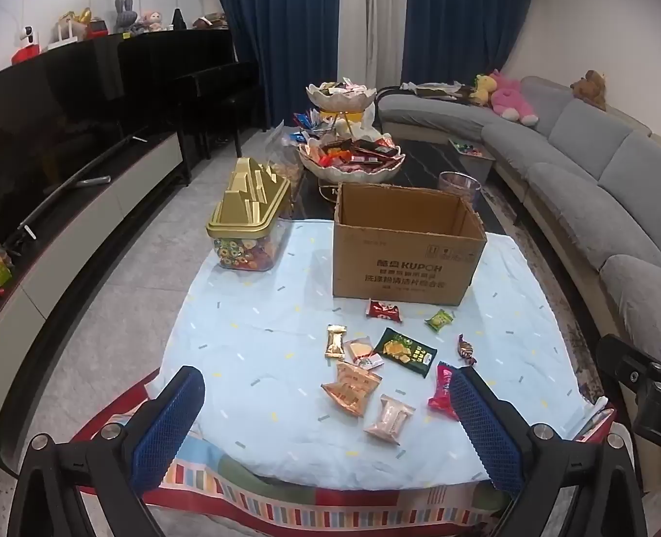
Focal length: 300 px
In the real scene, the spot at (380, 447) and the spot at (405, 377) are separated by 4.5 inches, point to point.
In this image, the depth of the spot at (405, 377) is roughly 15.9 inches.
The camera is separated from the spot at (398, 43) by 82.7 inches.
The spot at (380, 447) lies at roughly 12.9 inches from the camera.
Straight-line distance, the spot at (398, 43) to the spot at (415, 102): 35.3 inches.
